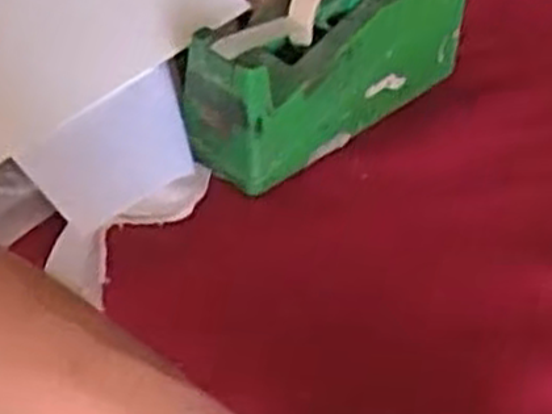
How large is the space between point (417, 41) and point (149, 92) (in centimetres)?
18.6

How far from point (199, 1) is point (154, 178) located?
0.135 meters

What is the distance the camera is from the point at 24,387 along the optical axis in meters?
0.350

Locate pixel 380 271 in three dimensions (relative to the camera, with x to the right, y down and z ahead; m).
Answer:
(0.063, 0.039, 0.618)

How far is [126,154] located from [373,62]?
0.173 meters

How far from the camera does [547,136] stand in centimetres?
69.4

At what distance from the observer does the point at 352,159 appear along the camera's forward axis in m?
0.683

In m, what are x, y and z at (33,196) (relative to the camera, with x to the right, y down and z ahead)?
(-0.147, -0.006, 0.611)

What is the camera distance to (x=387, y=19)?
653mm

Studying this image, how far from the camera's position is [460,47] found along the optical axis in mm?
773

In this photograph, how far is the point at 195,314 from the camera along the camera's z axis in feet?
1.977

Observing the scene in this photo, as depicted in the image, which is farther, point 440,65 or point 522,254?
point 440,65

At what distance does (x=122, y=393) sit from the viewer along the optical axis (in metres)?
0.366

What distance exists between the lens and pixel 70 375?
1.168 ft

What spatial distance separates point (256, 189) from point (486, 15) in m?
0.273

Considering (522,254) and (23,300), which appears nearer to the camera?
(23,300)

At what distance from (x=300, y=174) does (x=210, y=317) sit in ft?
0.392

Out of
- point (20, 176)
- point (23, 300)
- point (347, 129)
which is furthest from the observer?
point (347, 129)

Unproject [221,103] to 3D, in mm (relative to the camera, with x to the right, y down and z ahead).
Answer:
(-34, -64, 624)

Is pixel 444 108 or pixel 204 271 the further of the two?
pixel 444 108

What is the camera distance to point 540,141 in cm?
69.2

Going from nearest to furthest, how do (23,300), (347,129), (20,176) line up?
(23,300)
(20,176)
(347,129)

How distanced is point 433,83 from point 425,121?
0.030 metres
